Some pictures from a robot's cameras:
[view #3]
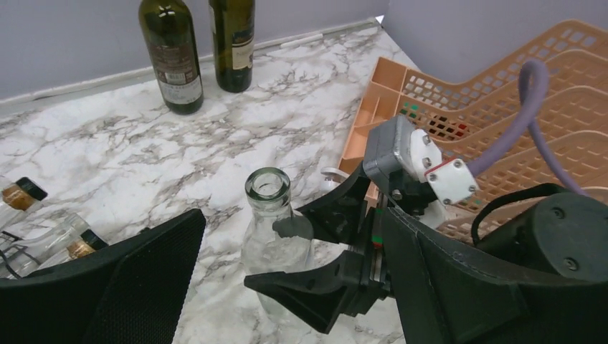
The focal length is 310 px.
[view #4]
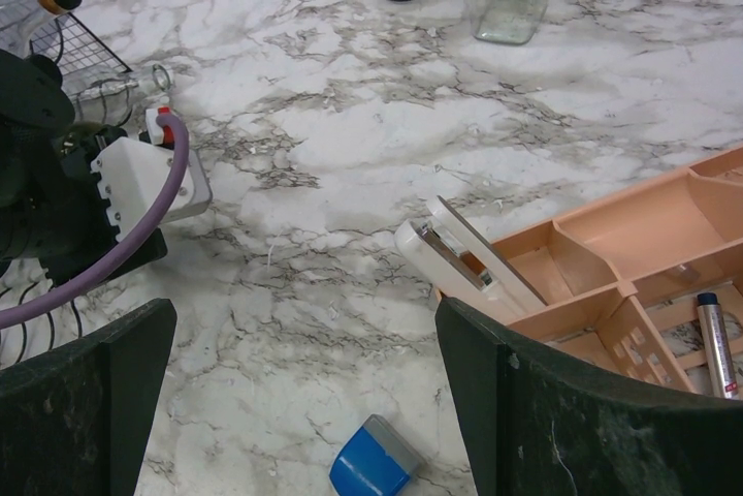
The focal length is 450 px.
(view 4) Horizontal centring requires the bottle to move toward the left.
